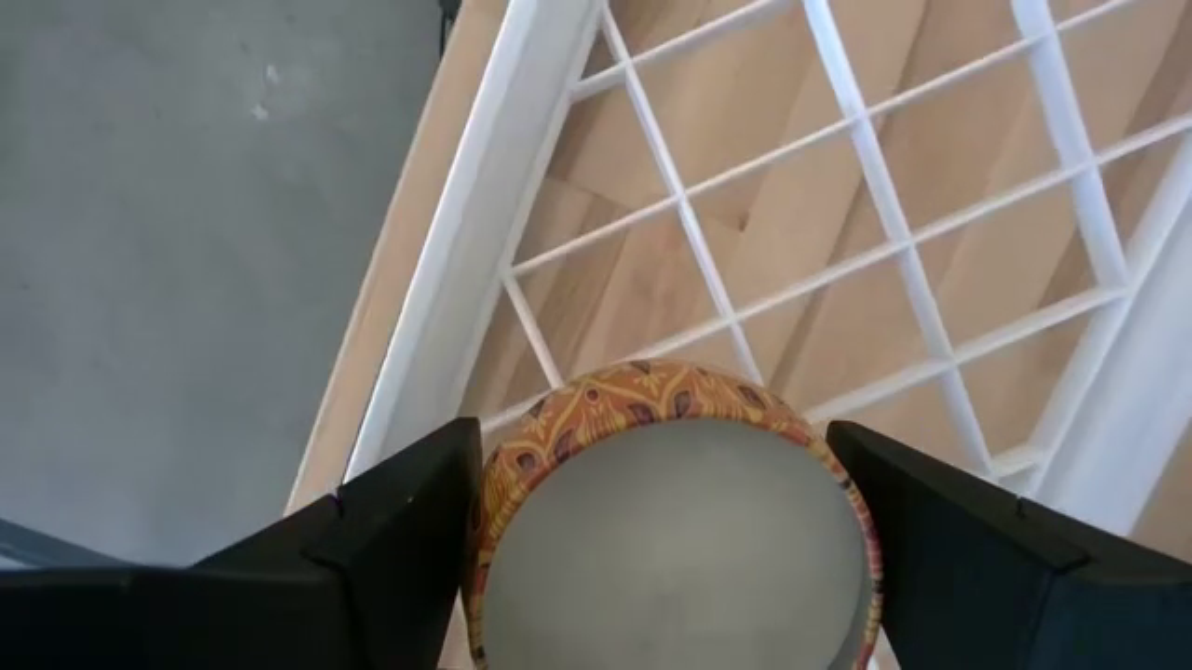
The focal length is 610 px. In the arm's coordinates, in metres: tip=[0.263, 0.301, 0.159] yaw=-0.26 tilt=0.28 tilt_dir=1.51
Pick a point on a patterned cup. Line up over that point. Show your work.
Patterned cup: at (675, 522)
Where the gripper would land: (657, 445)
Gap right in the picture ≈ 0.001 m
Gap up in the picture ≈ -0.002 m
Picture right, in the arm's axes = (cos(yaw), sin(yaw)) = (cos(-0.26), sin(-0.26)) = (0.966, -0.257)
Picture up, in the arm's axes = (-sin(yaw), cos(yaw)) = (0.257, 0.966)
Move = gap right × picture right + gap up × picture up = 0.001 × (0.966, -0.257) + (-0.002) × (0.257, 0.966) = (0.000, -0.002) m
Goal = tip + move = (0.263, 0.301) + (0.000, -0.002) = (0.263, 0.299) m
Length of the move = √(0.000² + (-0.002)²) = 0.002 m
Lined up to begin with (within 0.02 m)? 0.002 < 0.02, so yes
